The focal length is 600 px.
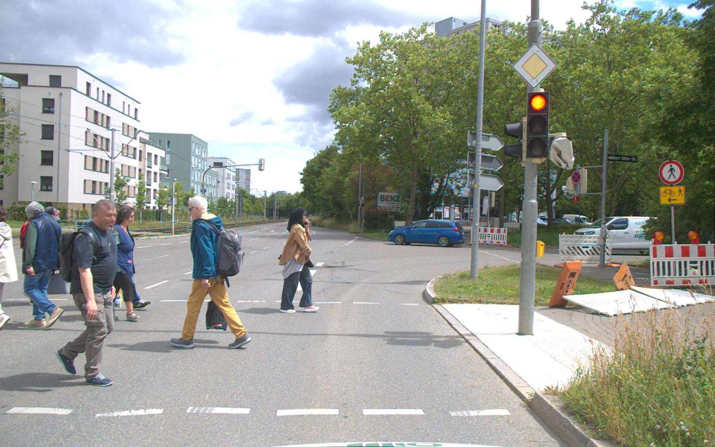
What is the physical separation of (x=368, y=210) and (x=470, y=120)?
41.1 ft

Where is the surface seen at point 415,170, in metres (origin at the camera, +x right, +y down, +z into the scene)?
(4.06, -3.64, 46.84)

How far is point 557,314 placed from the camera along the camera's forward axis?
10.00 m

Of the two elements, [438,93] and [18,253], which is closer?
[18,253]

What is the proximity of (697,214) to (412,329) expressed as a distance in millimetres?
13752

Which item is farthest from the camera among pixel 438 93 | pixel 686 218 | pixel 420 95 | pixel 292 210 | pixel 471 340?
pixel 438 93

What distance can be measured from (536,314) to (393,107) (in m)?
33.6

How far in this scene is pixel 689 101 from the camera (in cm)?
1574

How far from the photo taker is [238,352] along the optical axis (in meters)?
6.88

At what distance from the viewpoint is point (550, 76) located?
7.78 m

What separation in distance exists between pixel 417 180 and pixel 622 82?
1909 cm

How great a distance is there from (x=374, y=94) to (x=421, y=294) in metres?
35.3

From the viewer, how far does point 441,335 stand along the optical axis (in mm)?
7993

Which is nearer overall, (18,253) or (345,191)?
(18,253)

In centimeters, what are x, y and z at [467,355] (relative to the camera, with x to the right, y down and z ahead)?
(119, 149, 692)

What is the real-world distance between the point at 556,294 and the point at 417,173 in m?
44.3

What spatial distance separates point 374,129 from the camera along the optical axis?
4357 cm

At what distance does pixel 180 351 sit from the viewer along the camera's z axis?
22.8ft

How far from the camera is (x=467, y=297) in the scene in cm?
1104

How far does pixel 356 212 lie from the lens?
6200cm

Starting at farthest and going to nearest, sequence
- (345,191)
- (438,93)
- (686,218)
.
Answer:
1. (345,191)
2. (438,93)
3. (686,218)

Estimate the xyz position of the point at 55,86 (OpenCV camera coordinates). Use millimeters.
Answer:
(-36676, -15094, 71551)
